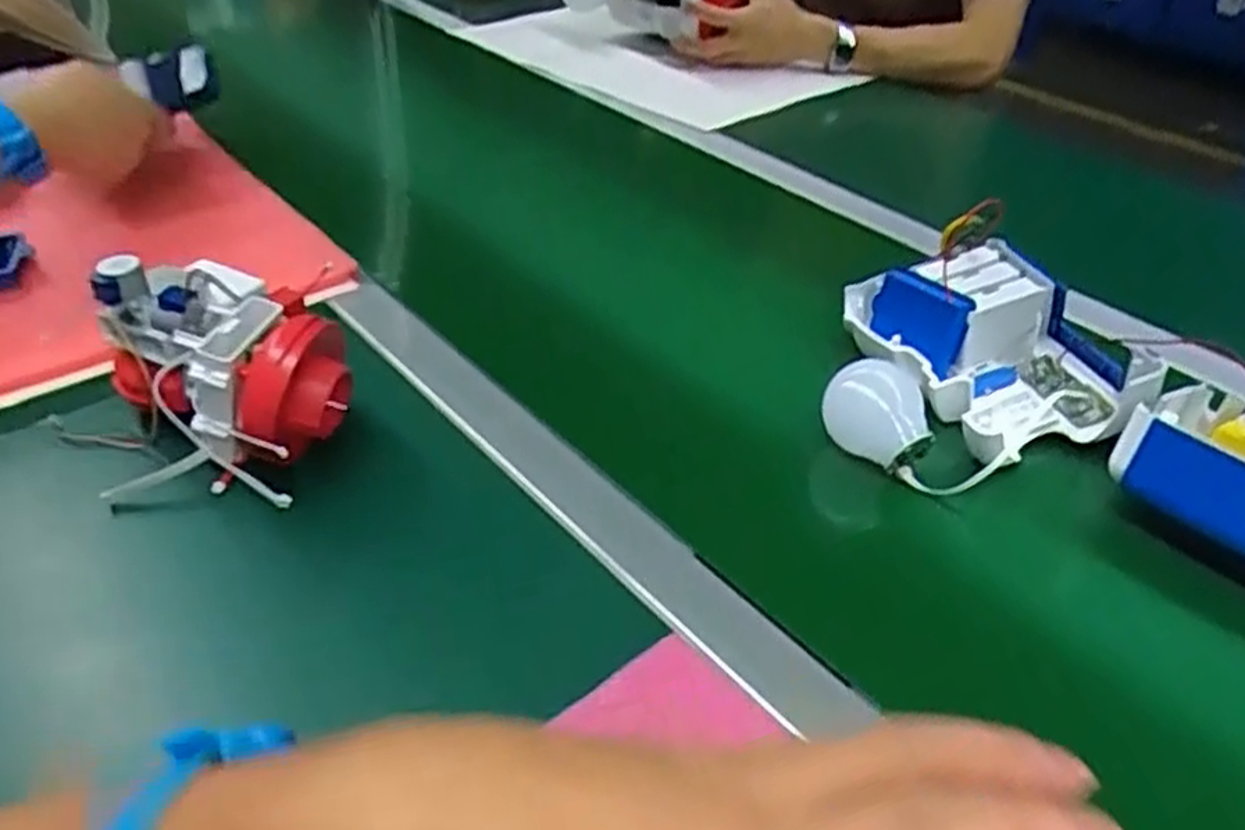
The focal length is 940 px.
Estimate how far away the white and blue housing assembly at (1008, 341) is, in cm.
62.5
